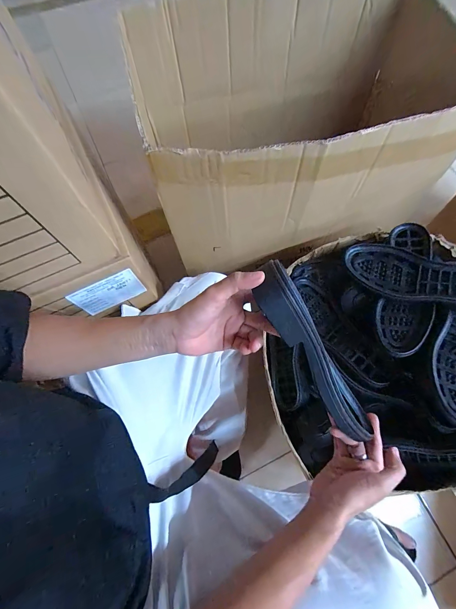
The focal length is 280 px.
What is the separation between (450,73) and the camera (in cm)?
65.6

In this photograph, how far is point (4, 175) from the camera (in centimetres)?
26.5

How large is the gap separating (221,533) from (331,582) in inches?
5.37

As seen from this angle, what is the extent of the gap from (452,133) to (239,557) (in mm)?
687

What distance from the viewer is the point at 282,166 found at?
0.438 metres

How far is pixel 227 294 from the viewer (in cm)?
27.8

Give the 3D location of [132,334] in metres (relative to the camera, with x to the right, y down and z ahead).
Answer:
(-0.103, 0.037, 0.310)

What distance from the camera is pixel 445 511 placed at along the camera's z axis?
0.671m

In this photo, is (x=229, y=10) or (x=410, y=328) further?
(x=229, y=10)

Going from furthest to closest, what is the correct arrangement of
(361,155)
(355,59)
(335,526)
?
(355,59) → (361,155) → (335,526)

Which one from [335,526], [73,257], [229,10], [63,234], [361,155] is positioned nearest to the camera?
[335,526]

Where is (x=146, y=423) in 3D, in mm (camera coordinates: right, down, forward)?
(-120, 184, 410)

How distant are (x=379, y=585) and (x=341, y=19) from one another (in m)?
0.956

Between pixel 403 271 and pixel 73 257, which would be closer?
pixel 73 257

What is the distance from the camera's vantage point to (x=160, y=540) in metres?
0.331

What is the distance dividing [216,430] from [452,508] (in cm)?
70.5

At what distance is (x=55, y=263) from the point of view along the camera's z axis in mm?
369

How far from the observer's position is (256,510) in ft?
1.120

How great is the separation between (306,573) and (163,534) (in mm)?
184

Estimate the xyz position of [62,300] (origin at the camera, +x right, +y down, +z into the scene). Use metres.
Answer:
(-0.241, 0.000, 0.428)

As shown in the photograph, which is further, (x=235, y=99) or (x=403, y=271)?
(x=235, y=99)

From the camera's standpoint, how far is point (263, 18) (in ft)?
1.974

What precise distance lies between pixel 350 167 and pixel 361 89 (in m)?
0.432
